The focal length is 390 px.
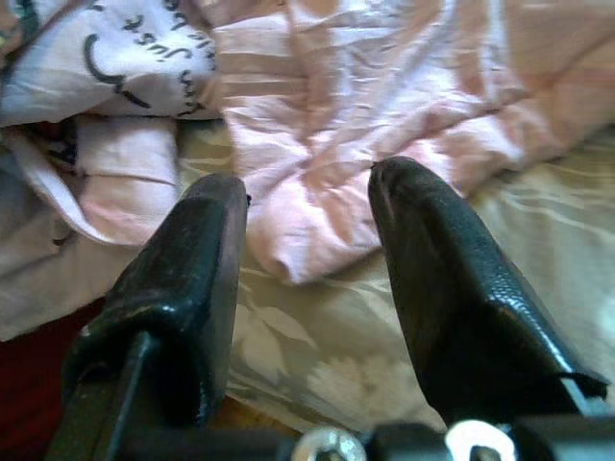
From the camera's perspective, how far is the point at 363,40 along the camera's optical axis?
24.3 centimetres

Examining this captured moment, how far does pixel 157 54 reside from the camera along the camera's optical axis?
243 millimetres

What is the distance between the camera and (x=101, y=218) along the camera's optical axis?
241mm

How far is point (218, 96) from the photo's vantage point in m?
0.255

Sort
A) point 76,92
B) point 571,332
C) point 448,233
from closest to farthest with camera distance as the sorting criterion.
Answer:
point 448,233 < point 571,332 < point 76,92

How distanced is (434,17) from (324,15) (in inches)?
2.90

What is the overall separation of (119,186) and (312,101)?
0.133 meters

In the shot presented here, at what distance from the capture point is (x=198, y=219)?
6.7 centimetres

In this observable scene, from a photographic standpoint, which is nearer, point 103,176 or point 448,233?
point 448,233

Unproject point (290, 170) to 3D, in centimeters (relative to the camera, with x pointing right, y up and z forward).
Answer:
(-0.9, 3.3, 23.4)

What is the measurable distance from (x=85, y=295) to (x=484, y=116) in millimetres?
286

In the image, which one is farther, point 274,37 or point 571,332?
point 274,37

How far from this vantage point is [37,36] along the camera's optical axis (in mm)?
213

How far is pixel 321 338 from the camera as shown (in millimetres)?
225

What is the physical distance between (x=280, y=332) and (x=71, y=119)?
0.197m

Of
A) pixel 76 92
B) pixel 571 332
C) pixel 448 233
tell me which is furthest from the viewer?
pixel 76 92

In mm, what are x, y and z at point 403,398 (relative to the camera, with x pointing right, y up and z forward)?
(54, -95, 212)

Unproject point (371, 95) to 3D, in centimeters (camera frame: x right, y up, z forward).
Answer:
(4.2, 8.2, 24.3)

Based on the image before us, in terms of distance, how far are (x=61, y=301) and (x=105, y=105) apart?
0.447 feet

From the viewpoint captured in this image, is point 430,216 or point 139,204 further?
point 139,204

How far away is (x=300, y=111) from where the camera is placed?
0.800 ft

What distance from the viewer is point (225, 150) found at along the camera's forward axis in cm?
26.5

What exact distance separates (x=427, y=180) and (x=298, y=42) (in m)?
0.195
